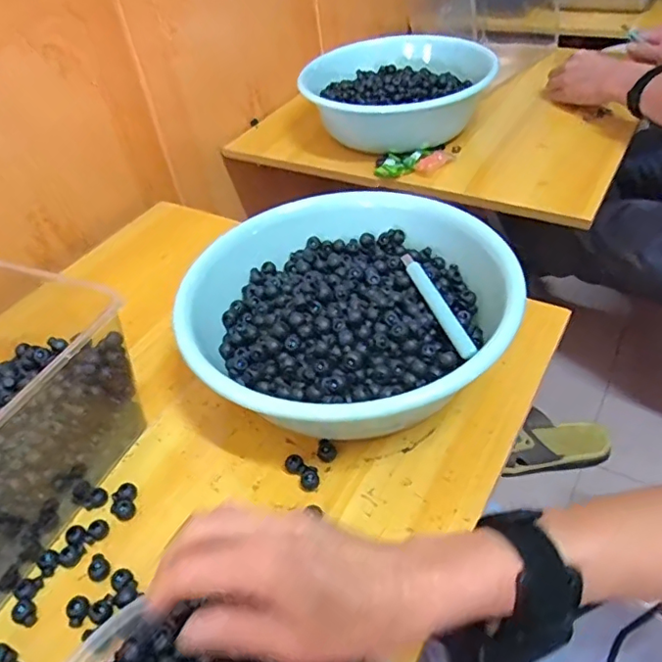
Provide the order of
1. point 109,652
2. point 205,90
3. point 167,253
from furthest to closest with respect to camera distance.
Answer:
point 205,90 → point 167,253 → point 109,652

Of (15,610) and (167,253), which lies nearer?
(15,610)

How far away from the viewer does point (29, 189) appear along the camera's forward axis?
2.286 feet

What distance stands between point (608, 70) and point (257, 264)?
1.987ft

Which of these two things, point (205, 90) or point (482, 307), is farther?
point (205, 90)

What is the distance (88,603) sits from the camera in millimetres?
401

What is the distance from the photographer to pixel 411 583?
10.47 inches

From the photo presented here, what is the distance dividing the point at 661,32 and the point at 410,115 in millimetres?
451

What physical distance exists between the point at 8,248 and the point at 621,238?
901mm

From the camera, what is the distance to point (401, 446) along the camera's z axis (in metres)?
0.477

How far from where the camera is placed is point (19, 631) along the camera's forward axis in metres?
0.395

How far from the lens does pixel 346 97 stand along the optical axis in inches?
33.93

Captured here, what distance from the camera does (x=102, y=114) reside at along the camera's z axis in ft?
2.447

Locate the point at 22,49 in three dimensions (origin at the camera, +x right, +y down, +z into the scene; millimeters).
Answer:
(-360, -328, 646)

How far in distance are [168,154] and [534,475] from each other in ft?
2.641

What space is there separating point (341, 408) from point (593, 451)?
78.9 centimetres

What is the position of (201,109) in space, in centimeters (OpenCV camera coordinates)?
(-20.9, -35.7, 89.2)

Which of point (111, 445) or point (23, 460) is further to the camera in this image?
point (111, 445)

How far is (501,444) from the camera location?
0.472 meters

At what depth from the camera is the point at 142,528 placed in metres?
0.445

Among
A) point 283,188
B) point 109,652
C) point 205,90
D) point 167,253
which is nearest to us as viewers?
point 109,652

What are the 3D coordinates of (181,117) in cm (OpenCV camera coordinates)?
(-23.2, -33.3, 86.1)

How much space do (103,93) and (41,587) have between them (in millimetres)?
608
